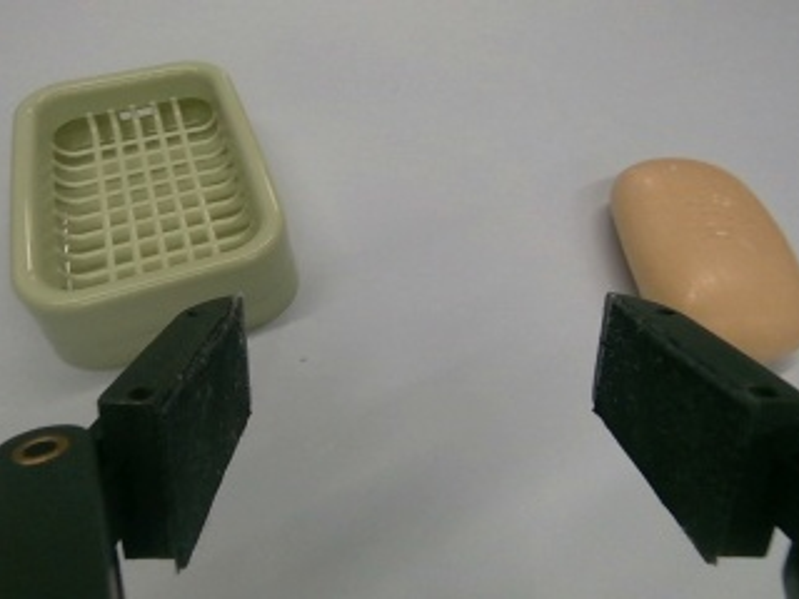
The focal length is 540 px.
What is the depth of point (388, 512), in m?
0.154
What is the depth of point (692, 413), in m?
0.075
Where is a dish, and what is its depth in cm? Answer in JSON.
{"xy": [148, 208], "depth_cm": 20.4}
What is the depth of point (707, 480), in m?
0.073
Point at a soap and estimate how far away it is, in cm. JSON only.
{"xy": [712, 255], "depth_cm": 18.0}
